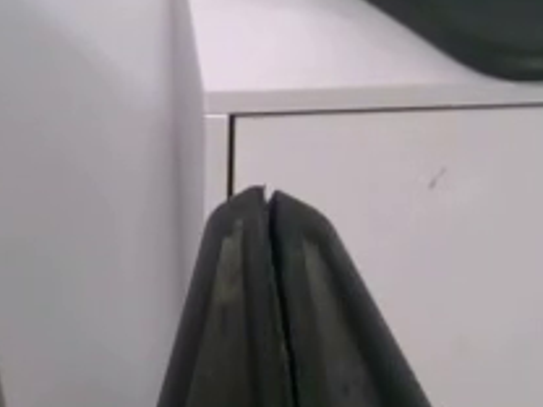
<question>Give me the depth of the spot at (118,170). I need it in centimeters. A rough figure will do. Return JSON.</question>
<answer>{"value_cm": 61}</answer>
<question>Give me the depth of the spot at (416,301). I need it in centimeters. A rough figure will do. Return JSON.</question>
<answer>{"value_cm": 42}</answer>
<question>Give me the depth of the spot at (35,345). I need it in centimeters. A rough figure will do. Return JSON.</question>
<answer>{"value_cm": 67}</answer>
<question>Give me the depth of the spot at (71,306). I need it in centimeters. A rough figure will do. Return JSON.</question>
<answer>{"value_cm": 66}</answer>
<question>Give me the depth of the spot at (369,100). I need it in centimeters. A rough figure will do. Return JSON.</question>
<answer>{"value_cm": 36}</answer>
<question>Give me the depth of the spot at (473,316). I need it in centimeters. A rough figure will do. Return JSON.</question>
<answer>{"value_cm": 43}</answer>
<question>I need to know if the spot at (144,400) is closer than 100 centimetres to the camera. Return JSON.</question>
<answer>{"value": true}</answer>
